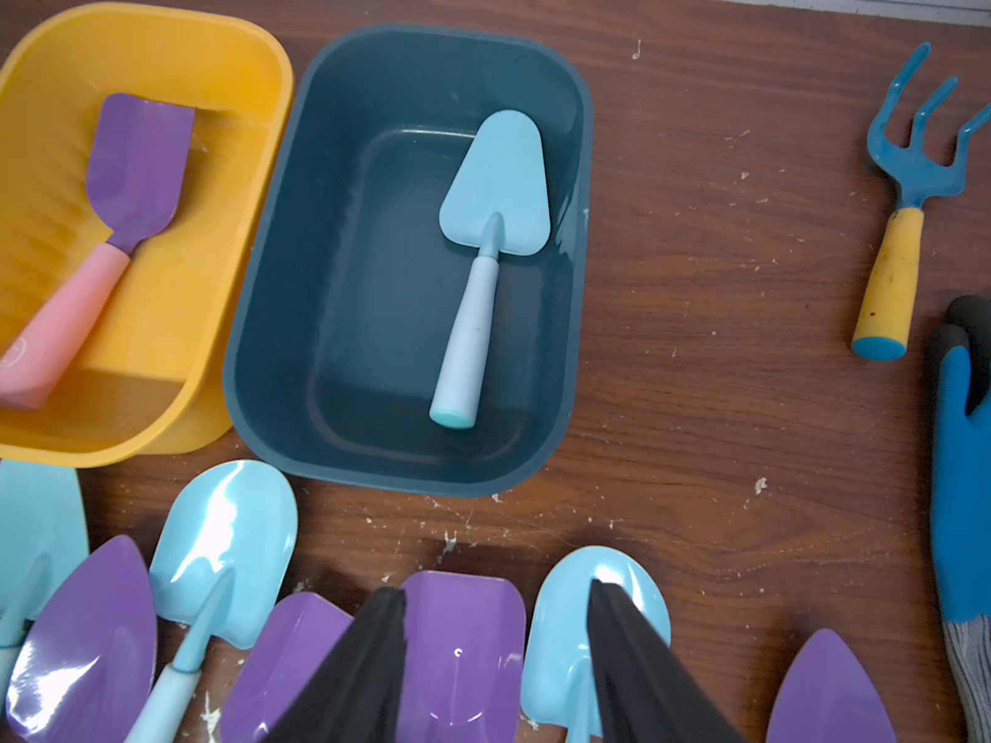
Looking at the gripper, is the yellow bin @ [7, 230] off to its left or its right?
left
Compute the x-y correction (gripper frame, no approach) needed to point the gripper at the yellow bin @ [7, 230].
left 28.7 cm / up 4.8 cm
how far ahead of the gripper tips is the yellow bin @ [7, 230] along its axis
roughly 19.3 cm
